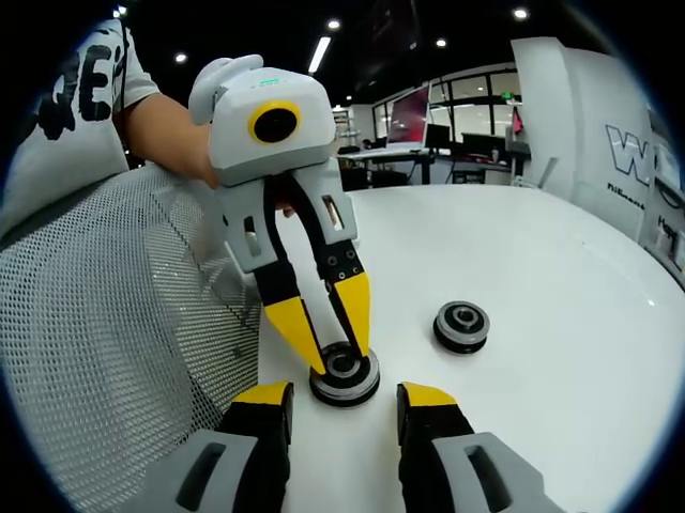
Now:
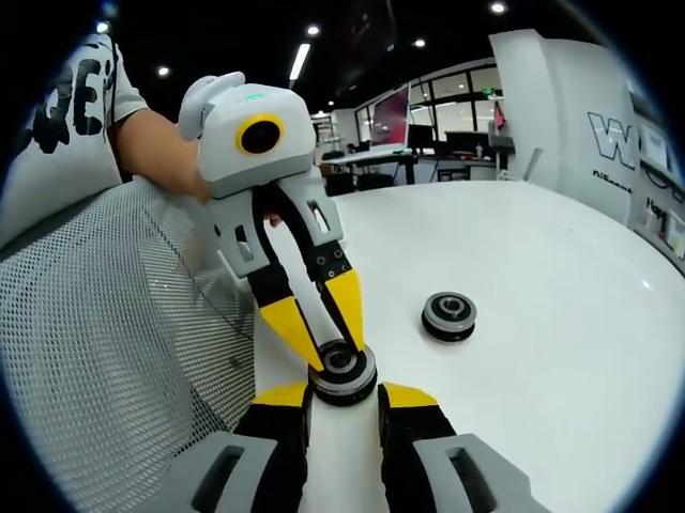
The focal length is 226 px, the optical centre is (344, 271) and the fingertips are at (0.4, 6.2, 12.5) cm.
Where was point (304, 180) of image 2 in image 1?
[320, 172]
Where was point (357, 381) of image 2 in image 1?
[360, 387]
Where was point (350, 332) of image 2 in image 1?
[355, 337]
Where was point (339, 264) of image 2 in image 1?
[351, 266]
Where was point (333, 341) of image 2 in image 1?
[338, 343]
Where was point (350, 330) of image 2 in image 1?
[356, 335]
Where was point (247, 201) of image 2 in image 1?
[259, 191]
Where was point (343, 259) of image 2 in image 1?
[355, 260]
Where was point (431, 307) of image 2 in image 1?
[444, 316]
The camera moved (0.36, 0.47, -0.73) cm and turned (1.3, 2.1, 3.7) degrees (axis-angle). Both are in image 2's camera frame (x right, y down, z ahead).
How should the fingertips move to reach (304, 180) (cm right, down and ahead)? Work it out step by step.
Match in image 1: (320, 172)
Lens distortion: small
Corrected for the turn = (320, 172) rotated by (-1.3, -2.1, -3.7) degrees = (306, 180)
Disparity in x = 306 - 304 = 2 px, too small to triangulate
Depth: about 14.5 cm
Right of the camera: about -2.8 cm
Down from the camera: about -6.4 cm
Offset = (right, down, depth) - fingertips = (-2.8, -6.4, 14.5) - (0.4, 6.2, 12.5) = (-3.2, -12.6, 2.0) cm
Between the fingers? no
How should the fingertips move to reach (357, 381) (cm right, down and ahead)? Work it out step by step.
Match in image 1: (360, 387)
Lens distortion: too large to triangulate
Depth: about 11.9 cm
Right of the camera: about 0.8 cm
Down from the camera: about 6.3 cm
Offset = (right, down, depth) - fingertips = (0.8, 6.3, 11.9) - (0.4, 6.2, 12.5) = (0.4, 0.1, -0.6) cm
Between the fingers? yes
